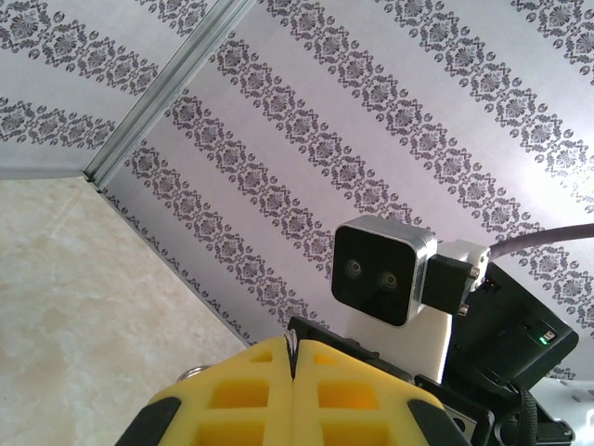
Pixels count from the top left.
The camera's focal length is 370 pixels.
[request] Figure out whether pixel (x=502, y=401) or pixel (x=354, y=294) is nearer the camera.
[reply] Pixel (x=354, y=294) is the nearer one.
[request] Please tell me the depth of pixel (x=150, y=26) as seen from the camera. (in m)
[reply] It's roughly 0.559 m from the lens.
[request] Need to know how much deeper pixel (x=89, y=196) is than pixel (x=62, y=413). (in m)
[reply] Just about 0.290 m.
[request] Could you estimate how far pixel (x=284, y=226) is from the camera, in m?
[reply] Somewhere near 0.697 m.
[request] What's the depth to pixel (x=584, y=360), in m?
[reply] Around 0.646 m.
